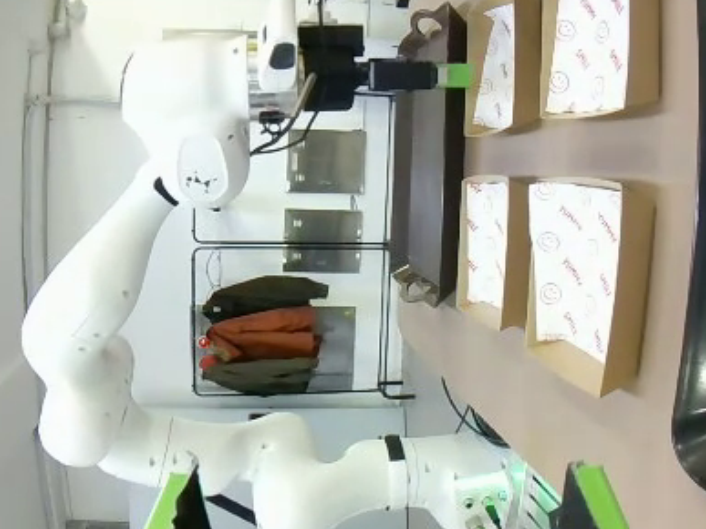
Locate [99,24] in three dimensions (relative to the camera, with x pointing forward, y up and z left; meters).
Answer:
(4.059, 1.635, 1.715)

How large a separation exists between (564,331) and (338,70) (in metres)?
0.326

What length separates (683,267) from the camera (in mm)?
376

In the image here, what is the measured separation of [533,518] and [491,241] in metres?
0.459

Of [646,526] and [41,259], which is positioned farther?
[41,259]

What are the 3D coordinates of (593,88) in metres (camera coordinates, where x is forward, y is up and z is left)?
(0.450, 0.130, -0.175)

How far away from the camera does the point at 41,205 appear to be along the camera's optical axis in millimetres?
3975

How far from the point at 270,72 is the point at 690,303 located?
0.422m

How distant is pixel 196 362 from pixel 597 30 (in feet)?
13.696

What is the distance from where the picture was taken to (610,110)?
16.70 inches

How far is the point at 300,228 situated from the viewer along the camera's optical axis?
14.330 ft

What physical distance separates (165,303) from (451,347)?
3737mm

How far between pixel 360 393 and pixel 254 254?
46.30 inches

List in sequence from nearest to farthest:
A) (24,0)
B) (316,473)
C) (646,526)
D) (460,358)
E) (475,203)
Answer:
(646,526) < (475,203) < (460,358) < (316,473) < (24,0)

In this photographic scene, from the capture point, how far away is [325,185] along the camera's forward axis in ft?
14.237

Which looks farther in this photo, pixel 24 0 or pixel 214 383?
pixel 214 383

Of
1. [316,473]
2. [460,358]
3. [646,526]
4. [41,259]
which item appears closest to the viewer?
[646,526]

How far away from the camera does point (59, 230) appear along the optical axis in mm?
4172

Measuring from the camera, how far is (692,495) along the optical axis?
13.75 inches

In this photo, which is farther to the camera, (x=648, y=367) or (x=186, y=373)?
(x=186, y=373)

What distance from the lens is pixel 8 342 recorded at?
354.1 cm

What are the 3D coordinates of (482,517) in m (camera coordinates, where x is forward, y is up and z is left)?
(0.936, -0.381, -0.195)

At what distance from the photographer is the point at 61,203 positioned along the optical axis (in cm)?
415.3
